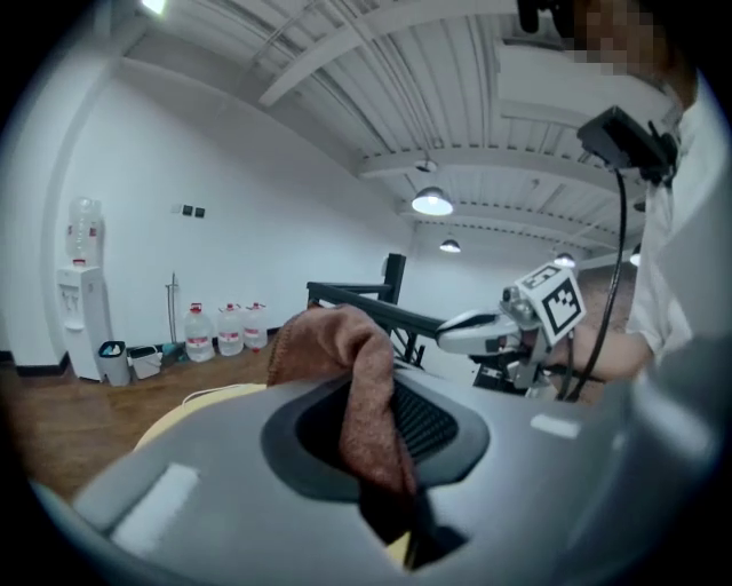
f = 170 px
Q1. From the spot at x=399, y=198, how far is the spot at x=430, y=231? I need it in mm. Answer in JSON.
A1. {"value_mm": 1372}

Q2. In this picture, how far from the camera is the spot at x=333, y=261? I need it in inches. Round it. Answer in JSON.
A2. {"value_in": 96}

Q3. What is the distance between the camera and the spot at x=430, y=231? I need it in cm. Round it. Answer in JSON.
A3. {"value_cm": 436}

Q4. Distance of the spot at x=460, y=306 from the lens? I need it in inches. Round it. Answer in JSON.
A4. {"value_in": 153}

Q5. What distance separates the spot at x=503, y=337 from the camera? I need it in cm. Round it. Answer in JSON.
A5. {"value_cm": 16}

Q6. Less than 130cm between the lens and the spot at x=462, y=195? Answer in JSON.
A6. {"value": false}

